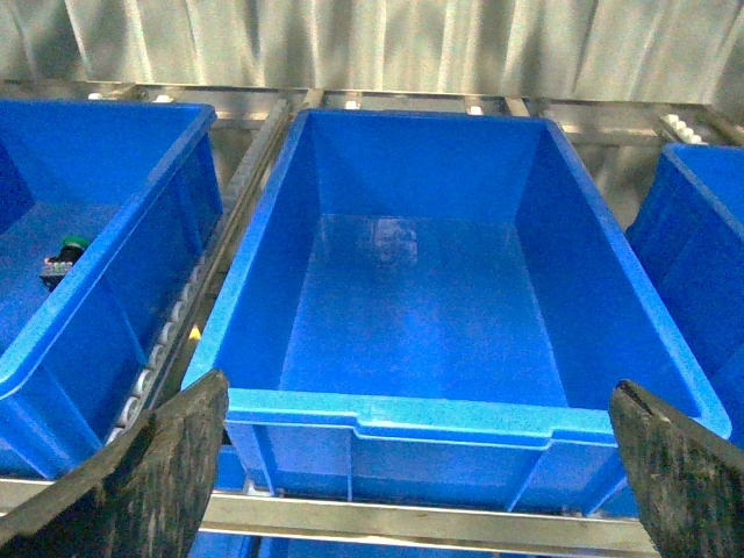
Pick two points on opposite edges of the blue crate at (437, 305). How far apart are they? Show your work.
Actual span ≈ 35.8 cm
Opposite edges: (219, 297), (672, 323)
Span in the image = √((672 − 219)² + (323 − 297)²) = 454 px
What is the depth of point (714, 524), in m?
0.073
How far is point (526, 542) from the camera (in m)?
0.395
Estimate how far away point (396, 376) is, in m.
0.525
